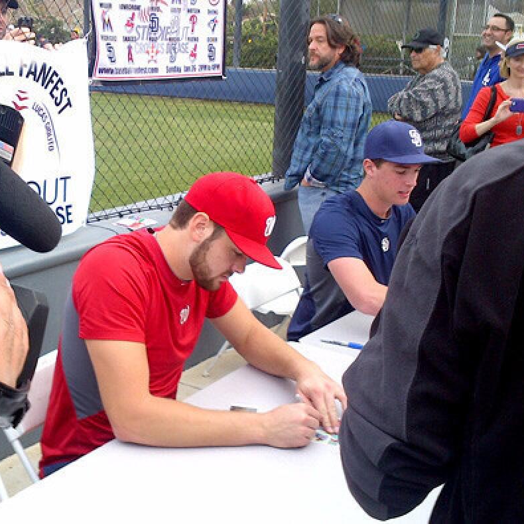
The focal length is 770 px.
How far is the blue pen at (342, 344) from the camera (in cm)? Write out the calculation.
Opposite edges: (321, 341), (363, 347)
Real span across the line of sight ≈ 14.4 cm
Span in the image = √((363 - 321)² + (347 - 341)²) = 42 px
Depth = focal length × real span / span in the image = 770 × 14.4 / 42 = 264.0 cm
